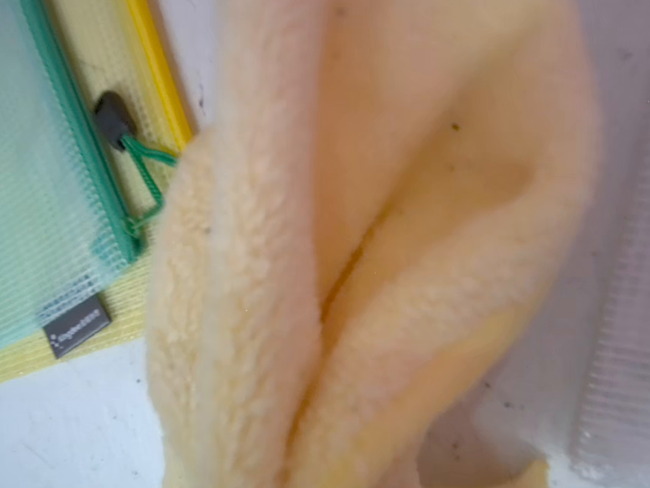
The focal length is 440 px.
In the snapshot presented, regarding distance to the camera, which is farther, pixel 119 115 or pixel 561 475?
pixel 119 115

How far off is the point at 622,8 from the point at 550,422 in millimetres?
96

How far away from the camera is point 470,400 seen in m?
0.127

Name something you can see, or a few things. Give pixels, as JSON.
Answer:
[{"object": "fluffy yellow cloth", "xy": [384, 207]}]

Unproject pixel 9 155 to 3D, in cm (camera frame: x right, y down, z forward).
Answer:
(-12.1, -3.2, 15.9)

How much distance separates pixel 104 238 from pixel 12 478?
0.123m

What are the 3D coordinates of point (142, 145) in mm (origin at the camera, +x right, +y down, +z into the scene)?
(-62, -31, 144)

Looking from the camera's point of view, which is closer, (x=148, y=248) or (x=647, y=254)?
(x=647, y=254)

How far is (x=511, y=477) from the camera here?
0.127 meters

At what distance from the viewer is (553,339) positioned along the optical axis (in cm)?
12.0

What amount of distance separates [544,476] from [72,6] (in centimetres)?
20.1

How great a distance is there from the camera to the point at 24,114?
0.509 ft

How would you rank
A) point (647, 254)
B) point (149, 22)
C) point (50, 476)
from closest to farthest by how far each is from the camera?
point (647, 254)
point (149, 22)
point (50, 476)

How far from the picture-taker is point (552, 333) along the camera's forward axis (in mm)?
120

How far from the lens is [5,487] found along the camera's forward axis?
18.4 cm

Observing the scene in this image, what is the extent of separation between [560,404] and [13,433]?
21.3 cm

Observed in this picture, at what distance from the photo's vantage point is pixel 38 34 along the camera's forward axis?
0.150 m

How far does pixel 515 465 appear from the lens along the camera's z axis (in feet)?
0.413
